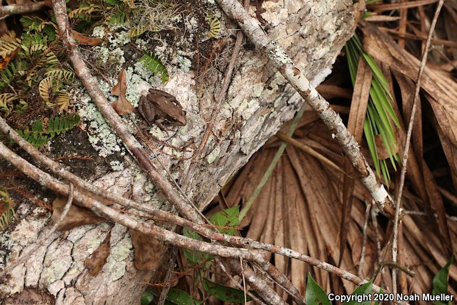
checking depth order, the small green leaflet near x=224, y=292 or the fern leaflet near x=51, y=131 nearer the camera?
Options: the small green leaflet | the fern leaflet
the fern leaflet
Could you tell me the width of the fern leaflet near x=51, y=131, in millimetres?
20 millimetres.
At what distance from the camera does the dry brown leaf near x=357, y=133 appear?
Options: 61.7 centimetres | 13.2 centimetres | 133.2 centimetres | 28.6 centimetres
61.7 centimetres
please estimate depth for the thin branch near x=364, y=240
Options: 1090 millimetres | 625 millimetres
625 millimetres
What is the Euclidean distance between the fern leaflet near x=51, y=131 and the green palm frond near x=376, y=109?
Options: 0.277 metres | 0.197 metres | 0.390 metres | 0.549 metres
0.390 metres
